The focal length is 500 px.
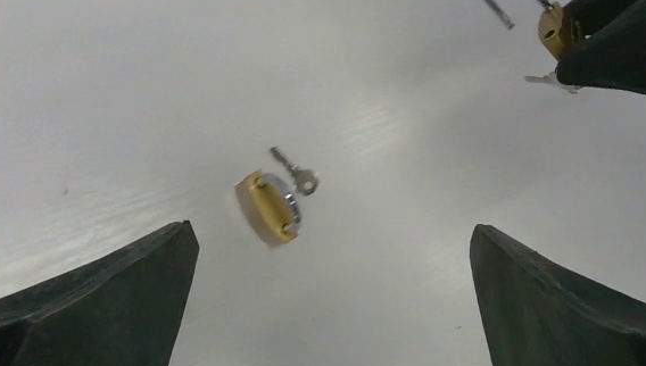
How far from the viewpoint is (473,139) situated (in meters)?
0.41

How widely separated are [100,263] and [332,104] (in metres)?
0.28

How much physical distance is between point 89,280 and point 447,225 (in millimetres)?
326

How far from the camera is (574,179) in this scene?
45.0 centimetres

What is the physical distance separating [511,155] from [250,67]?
9.31 inches

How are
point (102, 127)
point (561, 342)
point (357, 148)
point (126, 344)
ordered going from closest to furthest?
point (561, 342) < point (126, 344) < point (102, 127) < point (357, 148)

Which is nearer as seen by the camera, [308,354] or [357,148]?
[308,354]

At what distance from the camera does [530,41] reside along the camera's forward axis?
460 millimetres

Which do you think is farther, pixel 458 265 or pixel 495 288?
pixel 458 265

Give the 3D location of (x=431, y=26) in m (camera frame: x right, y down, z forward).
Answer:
(0.094, -0.135, 0.419)

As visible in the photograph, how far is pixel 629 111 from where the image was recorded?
495 millimetres

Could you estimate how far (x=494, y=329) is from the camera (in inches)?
4.79

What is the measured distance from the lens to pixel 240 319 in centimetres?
32.0

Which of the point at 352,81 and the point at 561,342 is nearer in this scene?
the point at 561,342

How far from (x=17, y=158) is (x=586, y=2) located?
0.31 m

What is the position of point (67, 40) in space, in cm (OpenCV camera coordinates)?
(-15.9, -8.9, 31.4)

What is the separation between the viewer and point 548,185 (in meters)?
0.44

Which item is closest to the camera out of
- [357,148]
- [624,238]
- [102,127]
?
[102,127]

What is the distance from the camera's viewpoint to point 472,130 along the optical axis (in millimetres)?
415

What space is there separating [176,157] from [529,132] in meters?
0.31

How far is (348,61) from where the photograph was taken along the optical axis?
15.10 inches

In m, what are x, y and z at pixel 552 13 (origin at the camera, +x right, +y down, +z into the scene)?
(0.106, -0.079, 0.221)

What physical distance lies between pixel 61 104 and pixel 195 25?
100 millimetres
